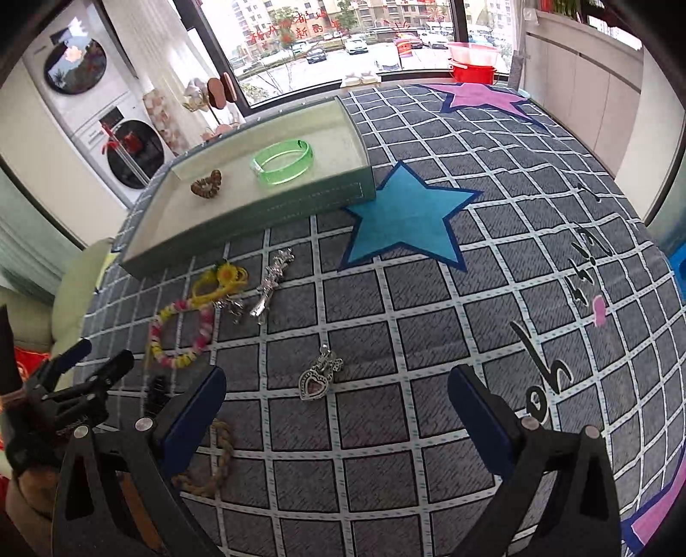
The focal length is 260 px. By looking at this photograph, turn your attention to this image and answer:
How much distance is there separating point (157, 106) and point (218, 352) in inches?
76.31

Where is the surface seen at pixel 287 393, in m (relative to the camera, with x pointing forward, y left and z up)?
(0.150, 0.029, -0.061)

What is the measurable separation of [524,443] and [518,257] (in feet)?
0.474

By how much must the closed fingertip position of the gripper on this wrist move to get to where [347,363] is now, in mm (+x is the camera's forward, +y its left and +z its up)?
(22, -6, -5)

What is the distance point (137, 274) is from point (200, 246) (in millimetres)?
104

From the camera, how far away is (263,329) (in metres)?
0.177

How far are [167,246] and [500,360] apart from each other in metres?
0.288

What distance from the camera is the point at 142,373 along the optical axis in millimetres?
185

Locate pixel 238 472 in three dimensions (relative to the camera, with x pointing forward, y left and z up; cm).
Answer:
(13.0, 6.1, -11.3)

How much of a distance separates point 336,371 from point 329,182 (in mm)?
138

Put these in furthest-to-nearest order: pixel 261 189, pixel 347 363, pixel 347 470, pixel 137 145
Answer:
pixel 137 145 → pixel 261 189 → pixel 347 363 → pixel 347 470

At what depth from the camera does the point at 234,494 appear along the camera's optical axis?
122 mm

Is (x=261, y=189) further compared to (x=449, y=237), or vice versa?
(x=261, y=189)

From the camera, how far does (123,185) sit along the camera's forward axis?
40.84 inches

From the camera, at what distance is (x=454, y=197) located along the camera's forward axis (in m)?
0.194

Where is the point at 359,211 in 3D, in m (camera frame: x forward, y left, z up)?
(0.210, -0.019, 0.067)

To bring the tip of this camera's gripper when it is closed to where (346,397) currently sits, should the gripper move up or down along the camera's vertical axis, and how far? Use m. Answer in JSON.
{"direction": "down", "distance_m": 0.023}

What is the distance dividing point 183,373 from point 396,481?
0.168m

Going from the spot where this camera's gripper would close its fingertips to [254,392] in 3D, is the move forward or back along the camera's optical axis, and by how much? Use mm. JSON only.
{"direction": "forward", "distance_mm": 26}

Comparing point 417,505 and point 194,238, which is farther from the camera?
point 194,238

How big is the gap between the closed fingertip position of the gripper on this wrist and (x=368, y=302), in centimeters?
5.3

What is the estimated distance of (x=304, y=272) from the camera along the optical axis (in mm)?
192

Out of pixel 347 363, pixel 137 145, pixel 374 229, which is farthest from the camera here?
pixel 137 145

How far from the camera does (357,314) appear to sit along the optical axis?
165 millimetres

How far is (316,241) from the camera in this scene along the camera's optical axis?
0.204 m

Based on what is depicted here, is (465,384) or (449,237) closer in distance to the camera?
(465,384)

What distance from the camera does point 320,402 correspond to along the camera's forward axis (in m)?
0.143
